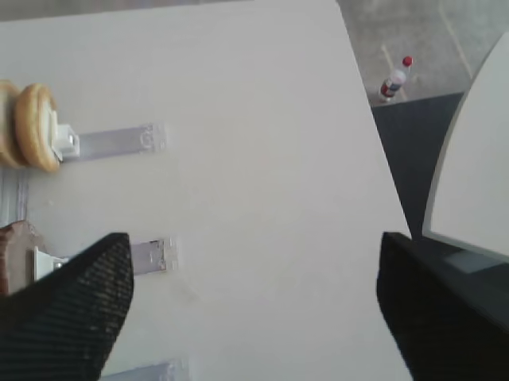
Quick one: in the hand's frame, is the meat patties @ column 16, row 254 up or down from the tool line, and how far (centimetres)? down 12.8
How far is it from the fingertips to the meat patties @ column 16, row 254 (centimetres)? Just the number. 32.3
